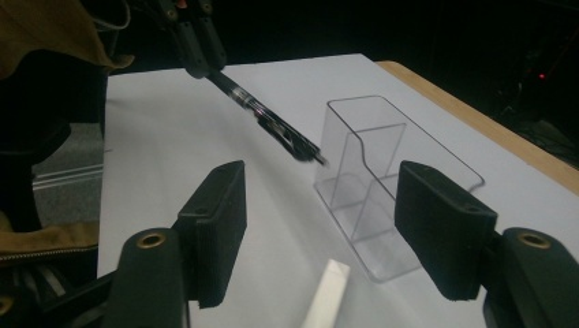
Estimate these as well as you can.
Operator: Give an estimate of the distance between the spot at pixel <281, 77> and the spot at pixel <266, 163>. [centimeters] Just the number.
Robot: 24
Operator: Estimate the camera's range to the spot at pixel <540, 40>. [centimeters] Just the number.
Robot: 161
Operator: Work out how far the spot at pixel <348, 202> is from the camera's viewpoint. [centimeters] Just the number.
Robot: 26
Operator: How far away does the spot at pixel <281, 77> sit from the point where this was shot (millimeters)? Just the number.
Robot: 534
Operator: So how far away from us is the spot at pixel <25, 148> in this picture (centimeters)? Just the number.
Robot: 34
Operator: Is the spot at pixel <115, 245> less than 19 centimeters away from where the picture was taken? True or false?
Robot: false
